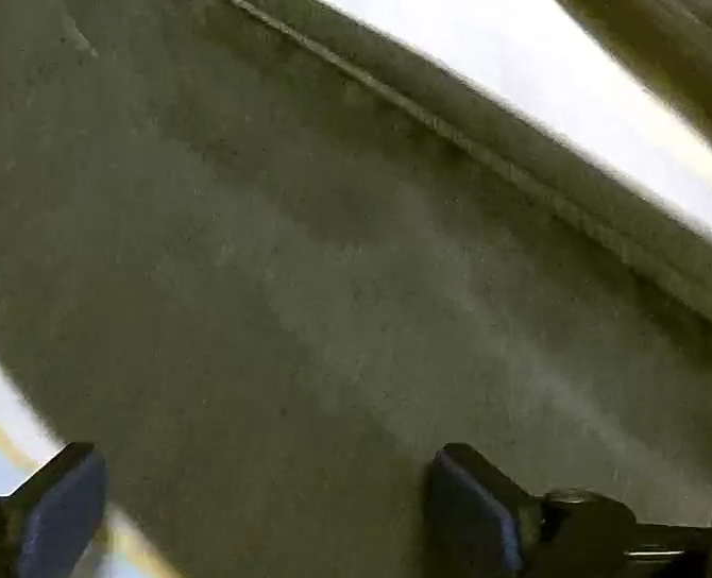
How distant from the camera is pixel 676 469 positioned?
0.599 ft

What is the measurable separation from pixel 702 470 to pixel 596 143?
0.297ft

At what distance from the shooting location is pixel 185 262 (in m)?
0.190

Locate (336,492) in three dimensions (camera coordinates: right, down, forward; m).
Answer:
(-0.004, 0.047, 0.179)

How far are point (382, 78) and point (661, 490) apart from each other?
127 mm

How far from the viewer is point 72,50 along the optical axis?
0.202 metres

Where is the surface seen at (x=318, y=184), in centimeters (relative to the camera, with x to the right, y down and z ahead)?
(-0.9, -2.6, 19.7)

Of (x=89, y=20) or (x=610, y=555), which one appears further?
(x=89, y=20)

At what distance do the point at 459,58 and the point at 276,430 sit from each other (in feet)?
0.363

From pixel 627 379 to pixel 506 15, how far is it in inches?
4.18

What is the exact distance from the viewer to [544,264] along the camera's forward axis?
0.639 feet

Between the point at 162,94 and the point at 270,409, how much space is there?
8.8 cm

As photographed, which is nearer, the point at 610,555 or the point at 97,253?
the point at 610,555

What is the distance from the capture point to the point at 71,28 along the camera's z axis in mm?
204

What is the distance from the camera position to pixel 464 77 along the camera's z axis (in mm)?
209

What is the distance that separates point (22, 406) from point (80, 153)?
0.222 feet

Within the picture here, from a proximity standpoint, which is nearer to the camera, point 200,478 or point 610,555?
point 610,555

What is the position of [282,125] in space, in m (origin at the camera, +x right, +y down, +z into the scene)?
(-0.019, -0.042, 0.200)

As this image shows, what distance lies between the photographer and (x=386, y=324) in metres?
0.189

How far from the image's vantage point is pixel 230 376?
0.184 m

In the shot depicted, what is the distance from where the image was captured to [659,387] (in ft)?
0.617
